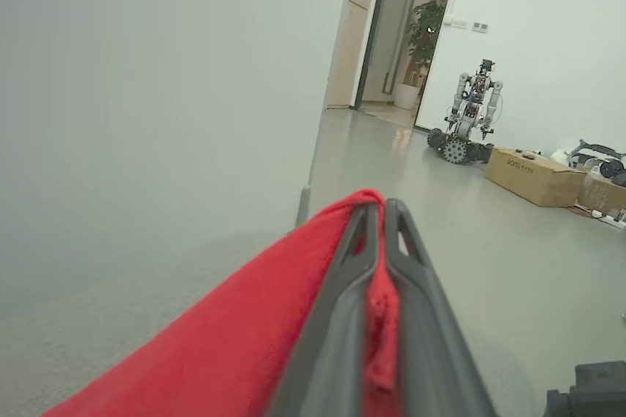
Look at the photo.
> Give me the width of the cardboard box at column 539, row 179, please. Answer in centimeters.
30.0 centimeters.
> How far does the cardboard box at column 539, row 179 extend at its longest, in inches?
25.5 inches.
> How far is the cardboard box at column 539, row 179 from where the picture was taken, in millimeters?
2377 millimeters.
